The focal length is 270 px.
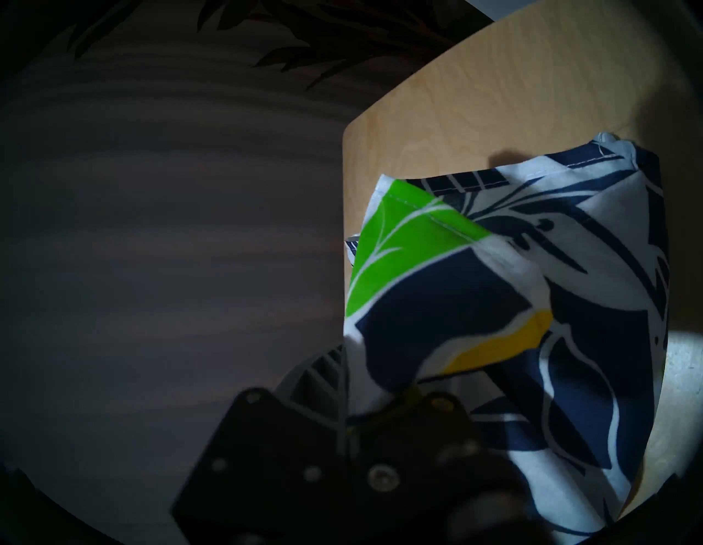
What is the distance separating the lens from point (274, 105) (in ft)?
2.607

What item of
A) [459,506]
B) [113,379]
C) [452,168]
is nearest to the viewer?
[459,506]

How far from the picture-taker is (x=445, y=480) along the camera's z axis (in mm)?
49

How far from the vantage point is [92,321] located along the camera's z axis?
1.964ft

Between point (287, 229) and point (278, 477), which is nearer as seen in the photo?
point (278, 477)

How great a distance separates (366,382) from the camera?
8.6 centimetres

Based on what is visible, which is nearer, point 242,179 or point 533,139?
point 533,139

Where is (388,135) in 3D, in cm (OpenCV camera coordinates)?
(4.6, -15.0, 28.6)

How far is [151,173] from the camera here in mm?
652

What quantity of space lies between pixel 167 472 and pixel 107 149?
0.979 metres

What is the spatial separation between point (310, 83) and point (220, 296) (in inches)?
29.36

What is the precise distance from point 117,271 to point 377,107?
0.744m

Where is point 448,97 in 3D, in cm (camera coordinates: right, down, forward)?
(8.7, -14.9, 21.2)

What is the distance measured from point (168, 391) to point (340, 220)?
29.50 inches

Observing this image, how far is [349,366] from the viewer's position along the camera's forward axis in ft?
0.305

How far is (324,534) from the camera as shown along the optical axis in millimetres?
39

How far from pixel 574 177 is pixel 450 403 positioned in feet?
0.442

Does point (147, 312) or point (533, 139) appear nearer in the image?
point (533, 139)

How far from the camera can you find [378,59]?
0.958 m

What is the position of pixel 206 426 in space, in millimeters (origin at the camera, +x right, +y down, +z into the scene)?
(-437, 482, 753)

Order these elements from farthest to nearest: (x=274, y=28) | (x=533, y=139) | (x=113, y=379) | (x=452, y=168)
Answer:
(x=274, y=28) → (x=113, y=379) → (x=452, y=168) → (x=533, y=139)

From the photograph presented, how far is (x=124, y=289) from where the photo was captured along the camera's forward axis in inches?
25.03

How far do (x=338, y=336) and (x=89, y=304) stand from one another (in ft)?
2.448
